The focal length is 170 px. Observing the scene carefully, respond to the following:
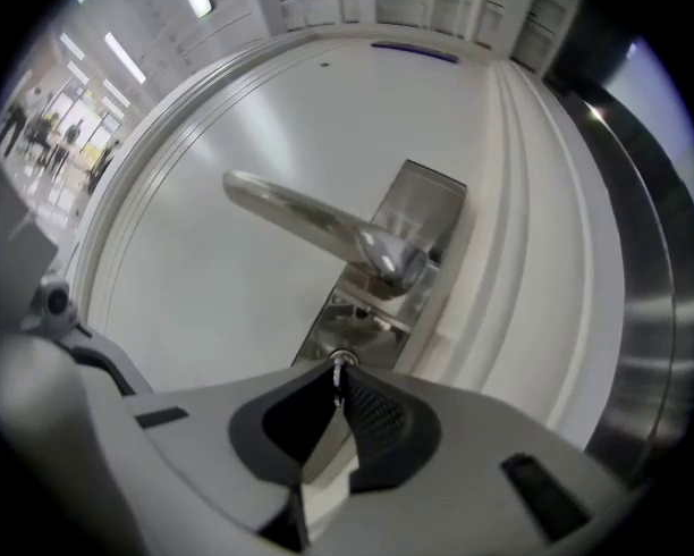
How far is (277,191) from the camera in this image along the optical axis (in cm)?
8.0

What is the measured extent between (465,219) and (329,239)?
0.14 m

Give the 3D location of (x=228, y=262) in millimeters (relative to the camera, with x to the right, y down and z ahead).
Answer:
(-122, -16, 153)

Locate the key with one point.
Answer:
(341,360)

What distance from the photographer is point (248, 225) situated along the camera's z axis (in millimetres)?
158

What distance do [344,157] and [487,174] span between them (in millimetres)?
160

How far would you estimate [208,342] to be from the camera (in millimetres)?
139

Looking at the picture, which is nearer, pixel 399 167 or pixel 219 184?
pixel 399 167

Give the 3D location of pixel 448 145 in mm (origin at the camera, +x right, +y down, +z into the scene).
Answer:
(123, -157, 156)

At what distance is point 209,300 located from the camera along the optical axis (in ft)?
0.48

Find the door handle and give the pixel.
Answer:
[320,226]

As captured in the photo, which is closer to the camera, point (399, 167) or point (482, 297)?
point (482, 297)

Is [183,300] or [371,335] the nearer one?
[371,335]

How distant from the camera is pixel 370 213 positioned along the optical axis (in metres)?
0.15

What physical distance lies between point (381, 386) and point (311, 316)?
7.8 centimetres

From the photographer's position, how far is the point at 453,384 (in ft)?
0.28

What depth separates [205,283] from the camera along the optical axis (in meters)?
0.15

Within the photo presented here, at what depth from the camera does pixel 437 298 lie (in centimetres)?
12.6

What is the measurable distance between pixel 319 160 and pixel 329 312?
16.3cm
